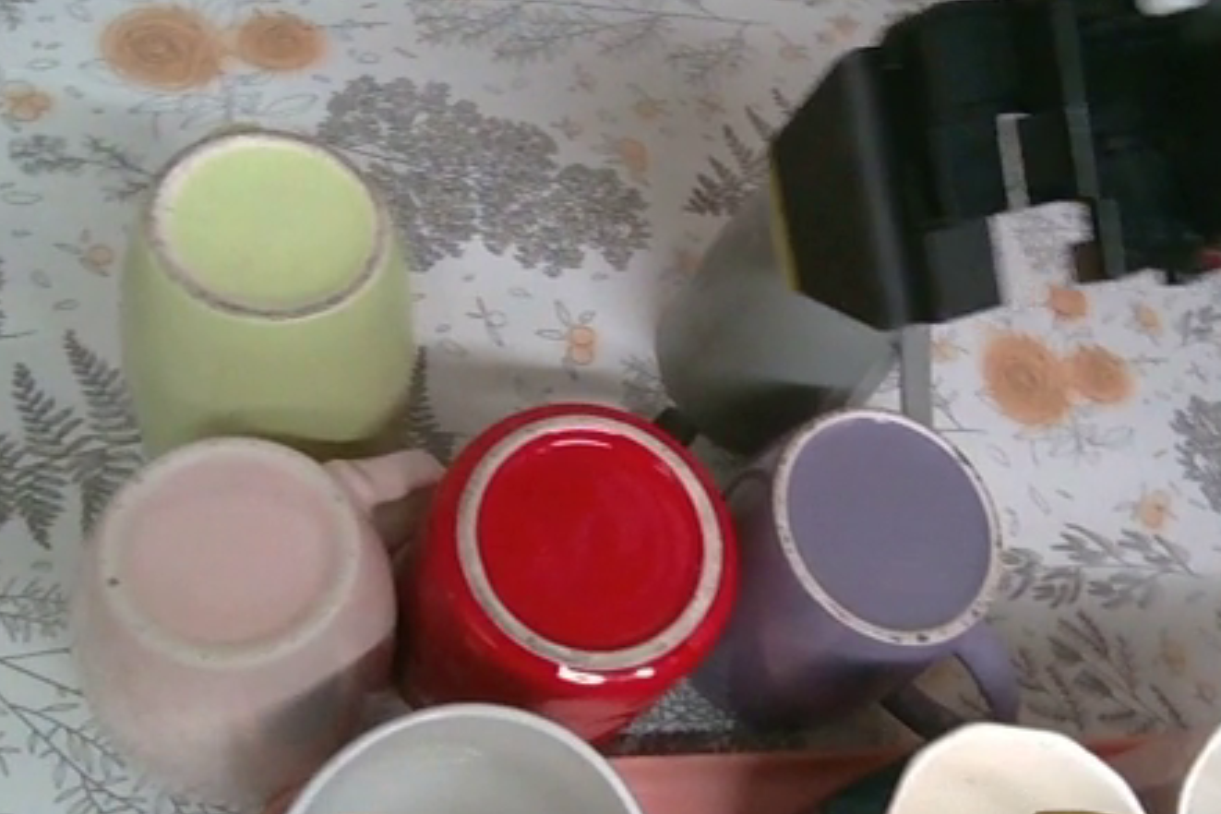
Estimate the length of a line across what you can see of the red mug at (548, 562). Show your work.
Physical size ≈ 8.1 cm
Endpoints: (422, 535), (731, 603)
Apparent size = √((731 − 422)² + (603 − 535)²) = 316 px
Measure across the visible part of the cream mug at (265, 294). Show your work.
Physical size ≈ 6.9 cm
Endpoints: (123, 294), (408, 294)
Apparent size = 408 − 123 = 285 px
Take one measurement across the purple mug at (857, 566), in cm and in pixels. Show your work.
Physical size ≈ 9.2 cm
Endpoints: (855, 709), (860, 410)
Apparent size = √((860 − 855)² + (709 − 410)²) = 299 px
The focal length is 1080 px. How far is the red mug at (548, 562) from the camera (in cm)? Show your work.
Distance from the camera = focal length × physical size ÷ apparent size = 1080 × 8.1 ÷ 316 = 27.7 cm
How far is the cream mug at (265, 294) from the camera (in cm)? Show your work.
Distance from the camera = focal length × physical size ÷ apparent size = 1080 × 6.9 ÷ 285 = 26.1 cm
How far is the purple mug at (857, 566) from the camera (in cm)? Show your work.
Distance from the camera = focal length × physical size ÷ apparent size = 1080 × 9.2 ÷ 299 = 33.2 cm
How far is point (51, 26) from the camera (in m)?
0.38
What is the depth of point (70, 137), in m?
0.37
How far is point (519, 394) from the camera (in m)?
0.39
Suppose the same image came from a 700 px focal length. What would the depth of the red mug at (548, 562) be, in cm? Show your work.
Distance from the camera = focal length × physical size ÷ apparent size = 700 × 8.1 ÷ 316 = 17.9 cm
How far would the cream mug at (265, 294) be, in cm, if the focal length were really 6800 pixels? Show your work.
Distance from the camera = focal length × physical size ÷ apparent size = 6800 × 6.9 ÷ 285 = 164.6 cm
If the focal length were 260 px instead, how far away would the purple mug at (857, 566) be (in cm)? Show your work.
Distance from the camera = focal length × physical size ÷ apparent size = 260 × 9.2 ÷ 299 = 8.0 cm
